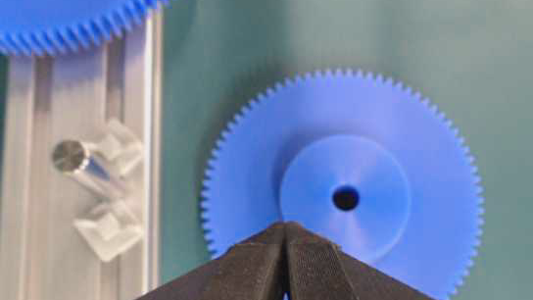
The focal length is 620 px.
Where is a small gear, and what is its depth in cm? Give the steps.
Pixel: (343, 153)
Edges: (215, 148), (482, 203)
Span in pixels = sqrt((482 - 215)^2 + (203 - 148)^2) = 273 px
Physical span: about 12.4 cm
Distance = focal length * physical span / span in pixels = 620 * 12.4 / 273 = 28.2 cm
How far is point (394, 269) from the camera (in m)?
0.274
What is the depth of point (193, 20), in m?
0.308
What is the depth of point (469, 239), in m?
0.278
